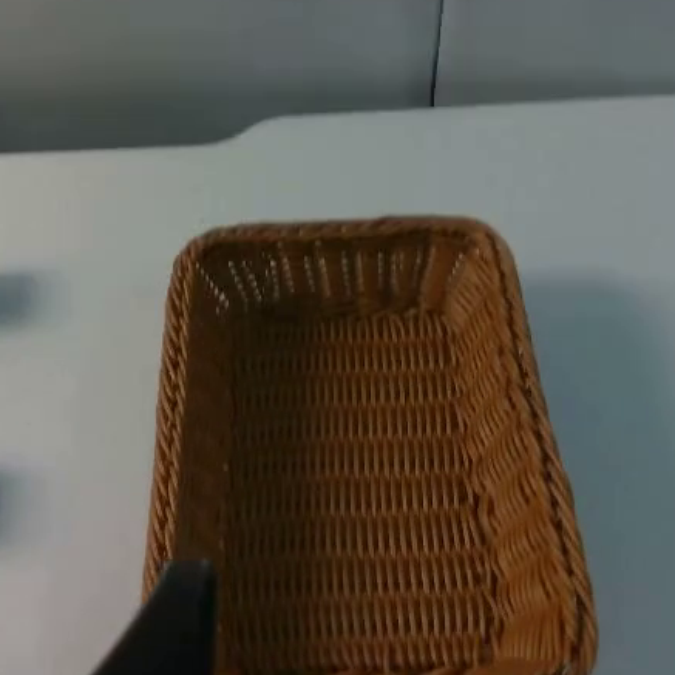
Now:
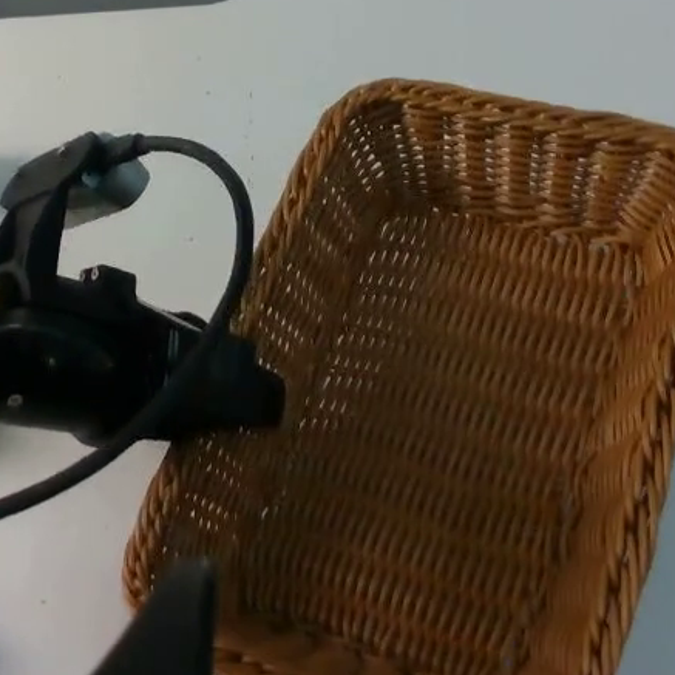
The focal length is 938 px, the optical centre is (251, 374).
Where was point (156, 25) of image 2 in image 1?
[155, 158]
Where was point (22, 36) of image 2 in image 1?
[32, 166]
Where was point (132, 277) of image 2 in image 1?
moved
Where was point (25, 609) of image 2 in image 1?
out of view
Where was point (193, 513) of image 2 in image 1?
hidden
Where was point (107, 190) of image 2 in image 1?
moved
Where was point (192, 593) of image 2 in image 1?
on the gripper
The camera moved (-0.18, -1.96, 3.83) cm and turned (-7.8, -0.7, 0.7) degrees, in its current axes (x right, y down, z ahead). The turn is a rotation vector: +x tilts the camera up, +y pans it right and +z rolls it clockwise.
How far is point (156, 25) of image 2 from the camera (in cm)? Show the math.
Same point in image 1: (155, 158)
Lens distortion: small
Corrected for the turn = (155, 158) rotated by (7.8, 0.7, -0.7) degrees = (159, 20)
Disparity in y = 20 - 25 = -5 px, too small to triangulate
Estimated depth ≈ 65.8 cm
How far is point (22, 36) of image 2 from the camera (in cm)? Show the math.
Same point in image 1: (32, 166)
Lens distortion: small
Corrected for the turn = (32, 166) rotated by (7.8, 0.7, -0.7) degrees = (32, 31)
Disparity in x = 32 - 22 = 10 px
Pixels from centre = 32 - 251 = -219 px
Depth = (focal length × move right - pixels from centre × move ahead) / disparity = (938 × (-0.18) - (-219) × 3.83) / 10 = (-168.84 - (-838.77)) / 10 = 669.93 / 10 = 67.0 cm
